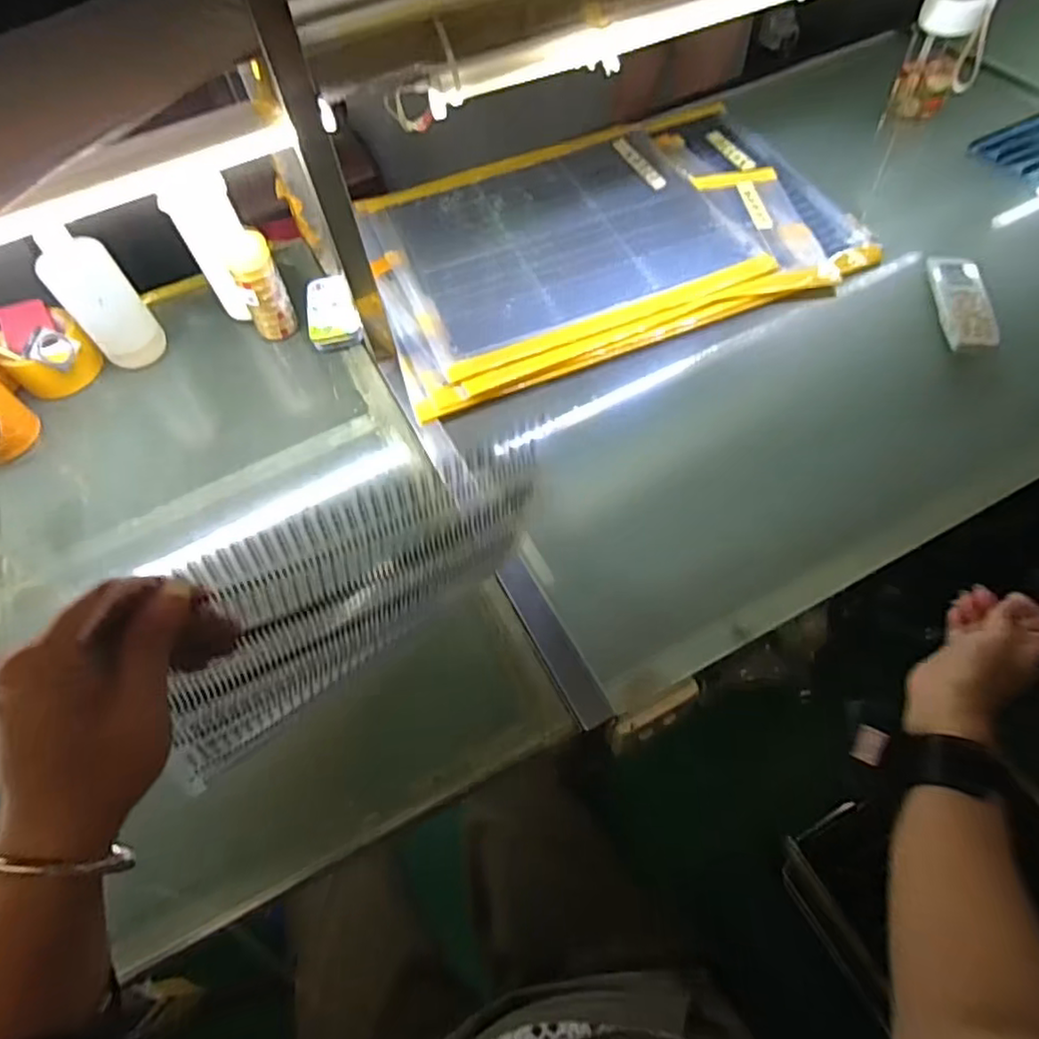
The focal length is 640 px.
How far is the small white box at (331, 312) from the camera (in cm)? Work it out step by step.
Edge pixels: (334, 275), (334, 348)
Physical size: about 9.3 cm
Size in the image = 348 - 275 = 73 px
Depth = focal length * physical size / size in the image = 640 * 9.3 / 73 = 81.5 cm
